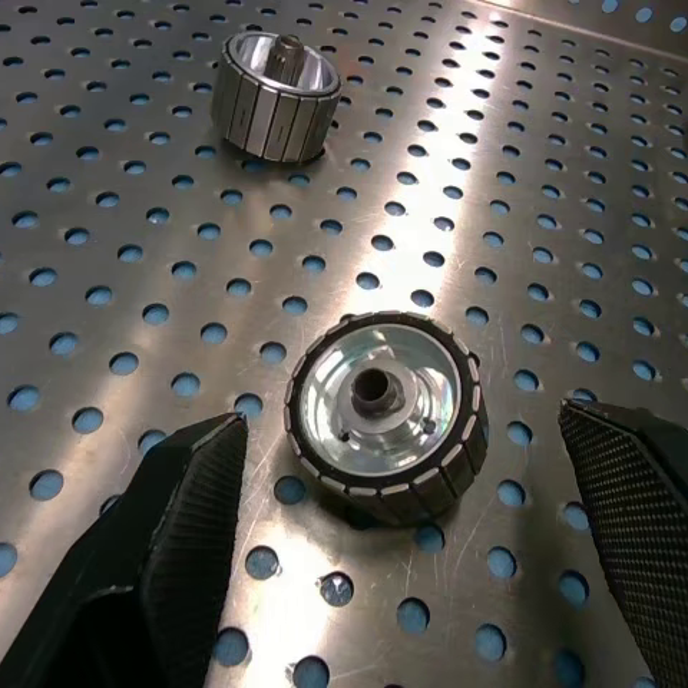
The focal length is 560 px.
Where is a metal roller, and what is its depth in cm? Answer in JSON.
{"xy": [278, 86], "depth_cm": 15.3}
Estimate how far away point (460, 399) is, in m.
0.10
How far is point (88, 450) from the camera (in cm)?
11.4
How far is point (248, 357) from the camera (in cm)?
13.1
